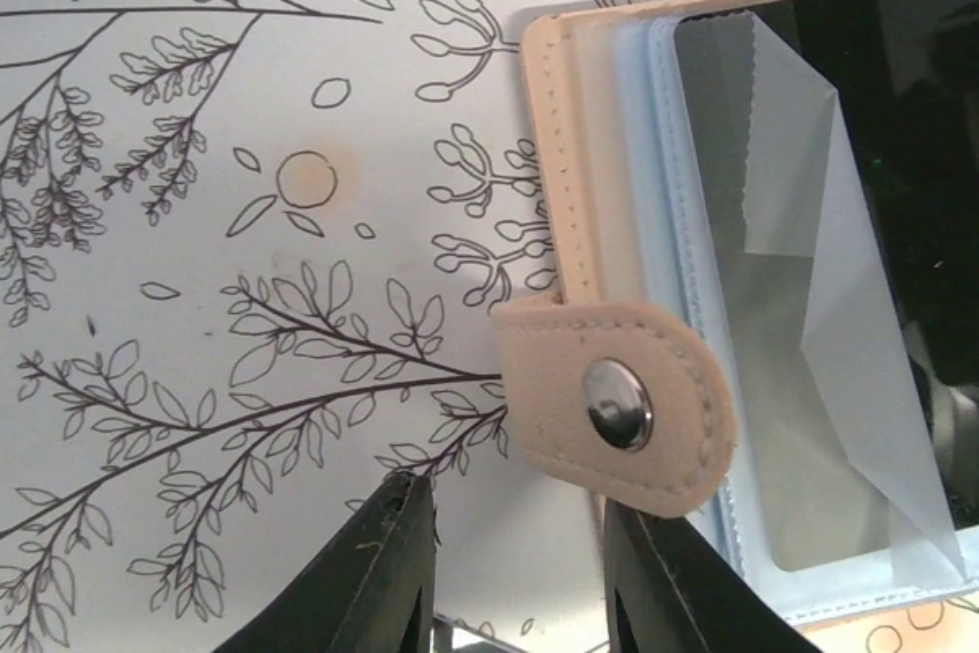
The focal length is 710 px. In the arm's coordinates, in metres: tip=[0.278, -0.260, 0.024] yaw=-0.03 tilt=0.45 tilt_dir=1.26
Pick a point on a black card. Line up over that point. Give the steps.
Black card: at (922, 246)
Going straight down, the gripper lands at: (509, 476)
Error right in the picture ≈ 0.063 m
Error up in the picture ≈ 0.036 m
Picture right, in the arm's axes = (cos(yaw), sin(yaw)) = (cos(-0.03), sin(-0.03)) = (1.000, -0.030)
Picture up, in the arm's axes = (-sin(yaw), cos(yaw)) = (0.030, 1.000)
Move = error right * picture right + error up * picture up = 0.063 * (1.000, -0.030) + 0.036 * (0.030, 1.000) = (0.064, 0.034) m
Goal = tip + move = (0.278, -0.260) + (0.064, 0.034) = (0.342, -0.226) m
Length of the move = sqrt(0.064^2 + 0.034^2) = 0.072 m
Lined up before moving (within 0.02 m)? 0.072 >= 0.02, so no
